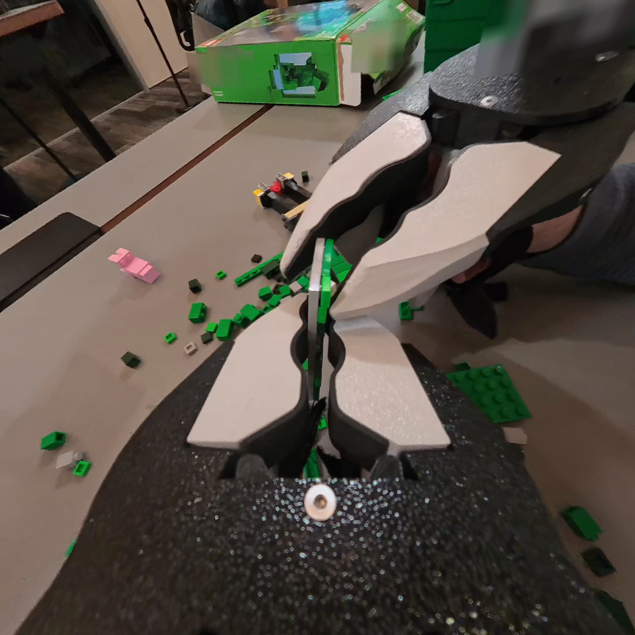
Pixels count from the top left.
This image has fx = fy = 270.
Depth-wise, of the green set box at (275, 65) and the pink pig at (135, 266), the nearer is the pink pig.
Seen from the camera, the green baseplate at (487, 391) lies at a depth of 16 cm.
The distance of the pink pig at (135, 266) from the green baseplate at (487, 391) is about 31 cm.
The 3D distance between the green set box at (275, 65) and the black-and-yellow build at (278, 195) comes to 28 cm.
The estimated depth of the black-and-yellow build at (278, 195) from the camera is 28 cm.
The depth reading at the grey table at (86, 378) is 22 cm.
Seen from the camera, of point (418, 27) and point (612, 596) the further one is point (418, 27).
